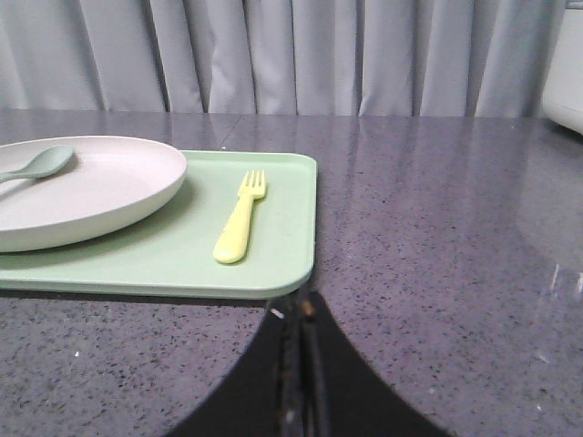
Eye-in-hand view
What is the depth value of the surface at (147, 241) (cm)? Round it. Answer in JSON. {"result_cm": 34}
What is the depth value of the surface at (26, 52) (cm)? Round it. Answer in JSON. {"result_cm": 74}
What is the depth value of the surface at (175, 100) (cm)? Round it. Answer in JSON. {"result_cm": 76}
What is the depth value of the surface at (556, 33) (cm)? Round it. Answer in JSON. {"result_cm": 65}
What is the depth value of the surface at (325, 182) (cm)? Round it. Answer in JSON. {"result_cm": 46}
